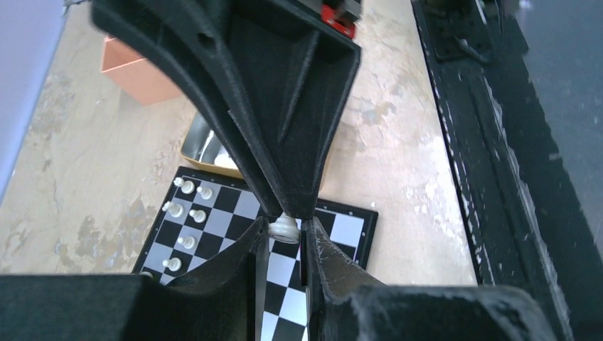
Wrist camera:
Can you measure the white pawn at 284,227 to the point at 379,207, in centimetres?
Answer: Measured in 3D, the distance from the white pawn at 284,227 to the point at 379,207 is 26.2 cm.
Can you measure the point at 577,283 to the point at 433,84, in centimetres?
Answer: Measured in 3D, the distance from the point at 577,283 to the point at 433,84 is 27.2 cm.
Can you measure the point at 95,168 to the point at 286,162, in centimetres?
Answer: Measured in 3D, the distance from the point at 95,168 to the point at 286,162 is 48.9 cm.
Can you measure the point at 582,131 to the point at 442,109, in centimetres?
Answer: Measured in 3D, the distance from the point at 582,131 to the point at 442,109 is 14.9 cm.
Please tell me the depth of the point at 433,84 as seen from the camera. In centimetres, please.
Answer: Relative to the camera, the point at 433,84 sits at a depth of 41.2 cm.
